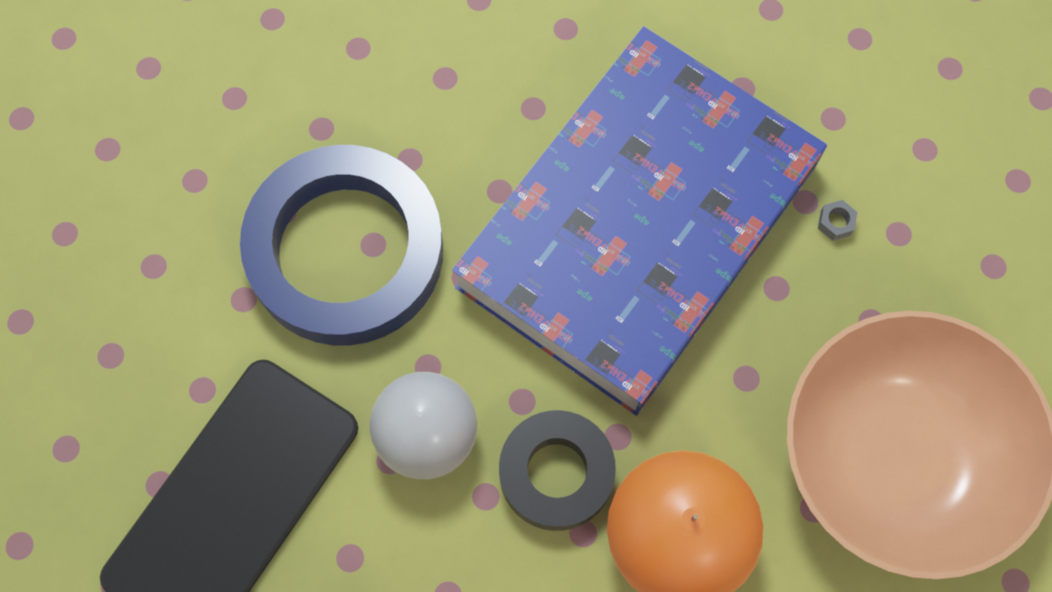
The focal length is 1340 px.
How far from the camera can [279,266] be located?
75.3 cm

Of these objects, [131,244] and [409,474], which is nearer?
[409,474]

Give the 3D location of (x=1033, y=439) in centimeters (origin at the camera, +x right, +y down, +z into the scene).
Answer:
(26.6, 7.5, 70.1)

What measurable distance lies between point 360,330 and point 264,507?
0.107 metres

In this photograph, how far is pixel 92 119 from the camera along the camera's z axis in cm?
79.0

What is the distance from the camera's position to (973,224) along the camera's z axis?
772 millimetres

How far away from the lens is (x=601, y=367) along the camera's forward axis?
712 mm

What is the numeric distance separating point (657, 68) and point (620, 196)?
3.20 inches

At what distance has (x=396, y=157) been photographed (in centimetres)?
78.3

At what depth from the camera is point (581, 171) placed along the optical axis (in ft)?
2.445

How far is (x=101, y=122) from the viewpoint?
78.9cm

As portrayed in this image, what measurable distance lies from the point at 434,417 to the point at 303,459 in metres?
0.089

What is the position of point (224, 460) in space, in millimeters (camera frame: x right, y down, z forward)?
(-163, 89, 722)

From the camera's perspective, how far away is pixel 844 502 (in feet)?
2.347

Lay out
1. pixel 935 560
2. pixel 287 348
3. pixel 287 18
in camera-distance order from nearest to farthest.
pixel 935 560, pixel 287 348, pixel 287 18

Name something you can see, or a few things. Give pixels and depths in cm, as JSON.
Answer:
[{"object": "book", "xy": [638, 218], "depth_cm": 73.7}]

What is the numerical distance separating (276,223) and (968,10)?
1.424 feet

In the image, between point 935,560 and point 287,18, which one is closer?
point 935,560
